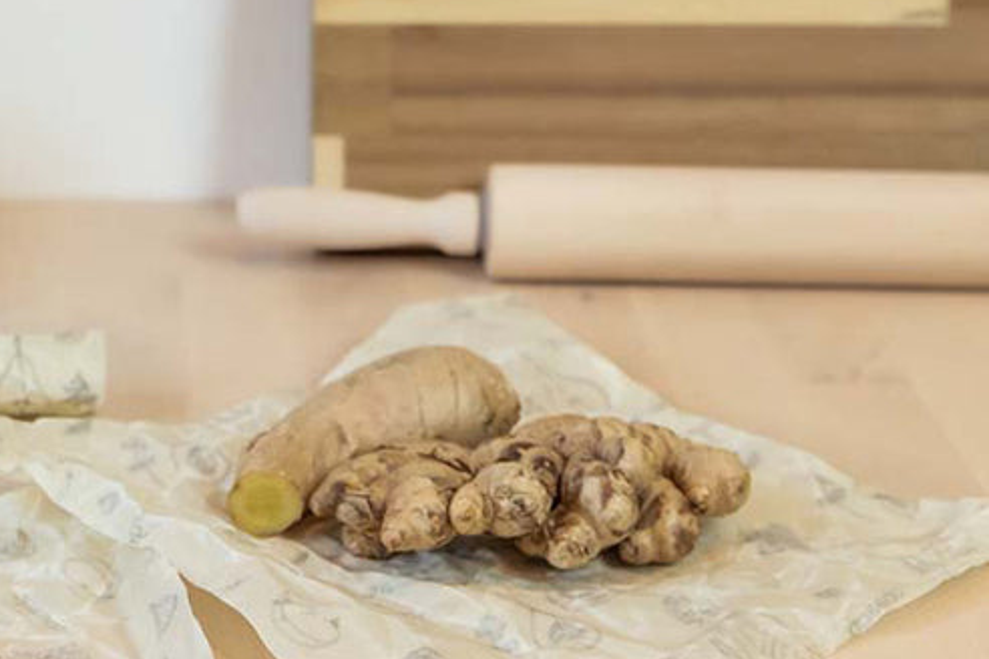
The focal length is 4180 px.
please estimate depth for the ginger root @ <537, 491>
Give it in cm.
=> 108 centimeters
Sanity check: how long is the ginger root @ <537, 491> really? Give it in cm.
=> 11 centimeters
